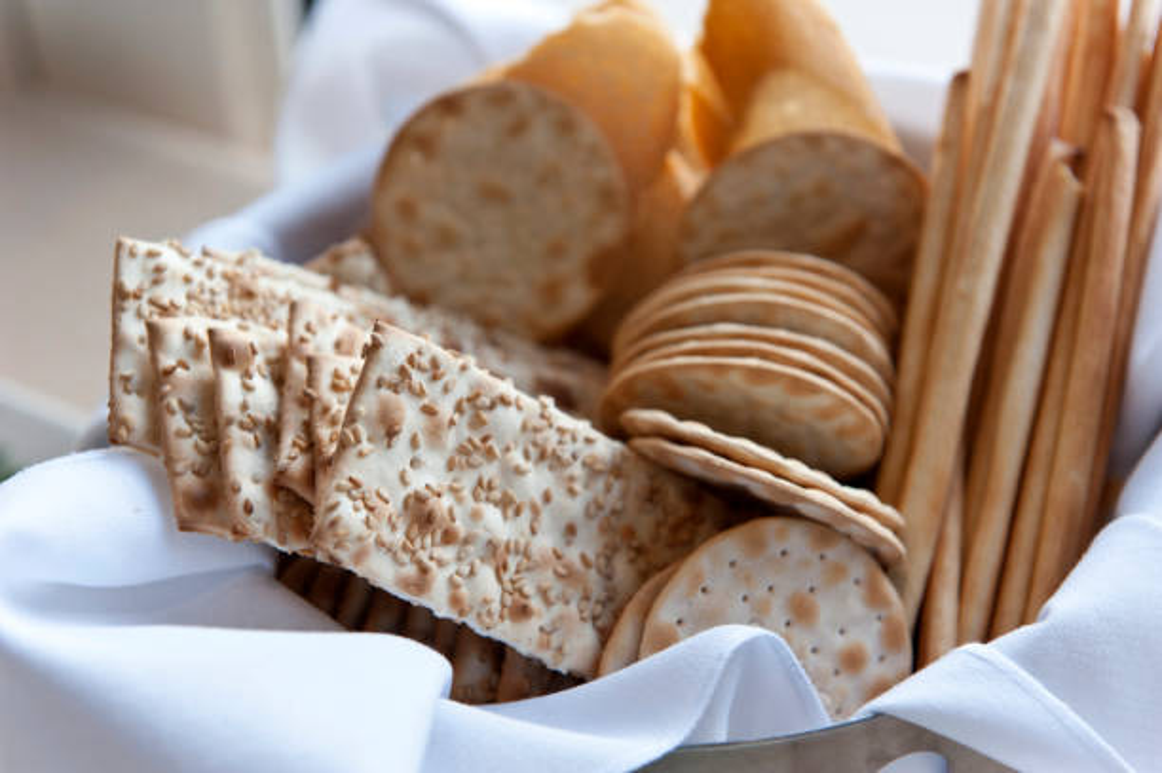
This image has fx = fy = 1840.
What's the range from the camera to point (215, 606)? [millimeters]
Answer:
401 mm
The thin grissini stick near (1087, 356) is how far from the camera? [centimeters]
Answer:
44 cm
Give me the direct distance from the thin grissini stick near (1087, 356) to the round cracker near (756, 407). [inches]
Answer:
3 in
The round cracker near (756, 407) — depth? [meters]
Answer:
0.44 m
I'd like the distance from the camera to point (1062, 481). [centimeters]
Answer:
44 cm
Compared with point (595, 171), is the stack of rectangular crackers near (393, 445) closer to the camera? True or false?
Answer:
true
